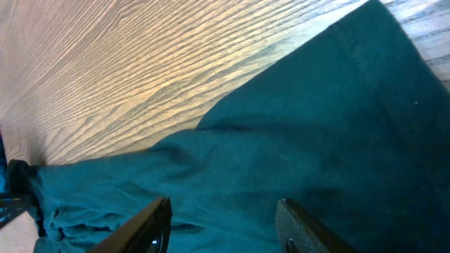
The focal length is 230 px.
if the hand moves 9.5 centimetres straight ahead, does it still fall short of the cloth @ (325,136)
No
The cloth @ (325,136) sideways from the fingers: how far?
Right: 5.9 centimetres
